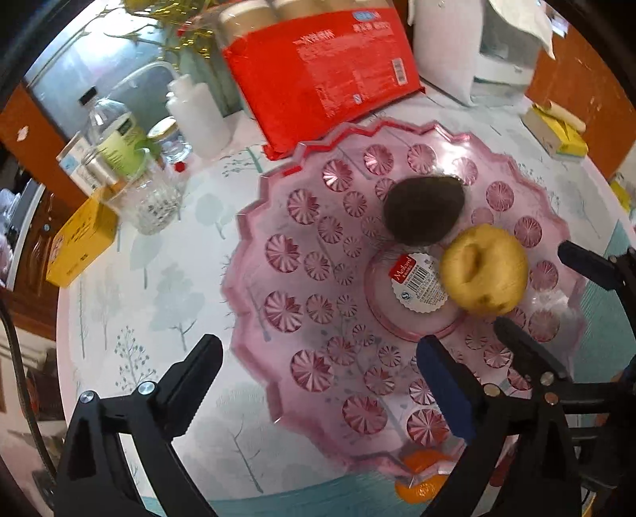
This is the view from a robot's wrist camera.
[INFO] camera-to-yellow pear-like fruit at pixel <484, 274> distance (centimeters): 13.4
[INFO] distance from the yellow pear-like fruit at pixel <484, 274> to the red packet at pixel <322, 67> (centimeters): 25.7
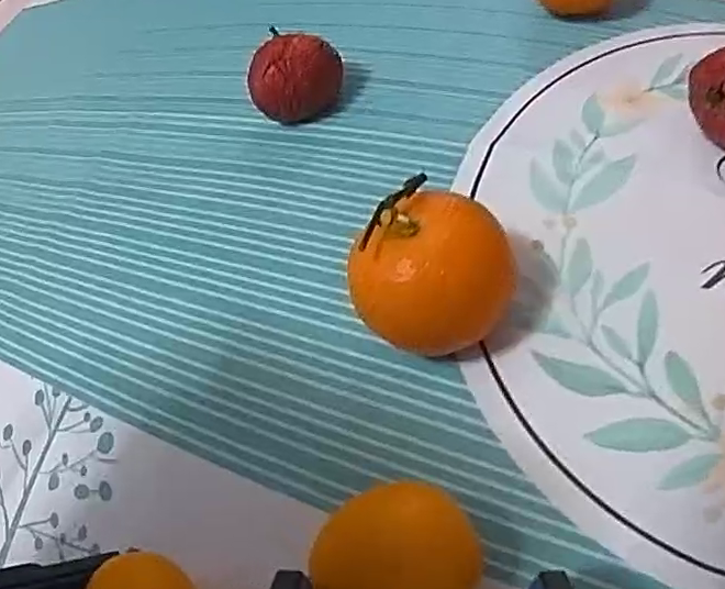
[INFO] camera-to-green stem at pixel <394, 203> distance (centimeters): 15.1
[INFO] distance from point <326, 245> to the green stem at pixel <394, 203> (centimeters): 5.2
